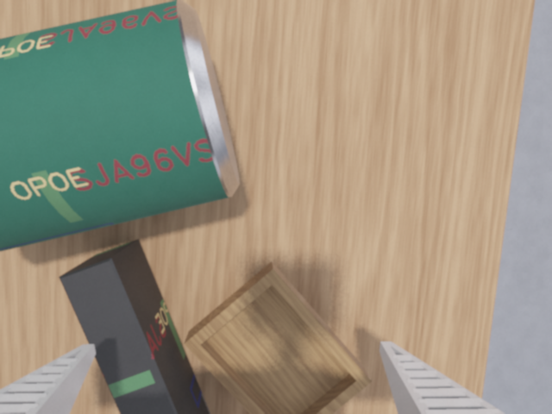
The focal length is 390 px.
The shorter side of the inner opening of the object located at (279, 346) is 4 centimeters.
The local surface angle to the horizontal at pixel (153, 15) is 47 deg.
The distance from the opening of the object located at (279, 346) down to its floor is 1 centimeter.
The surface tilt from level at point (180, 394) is 90 deg.
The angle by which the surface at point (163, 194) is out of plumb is 37 deg.
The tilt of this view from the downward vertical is 8 deg.
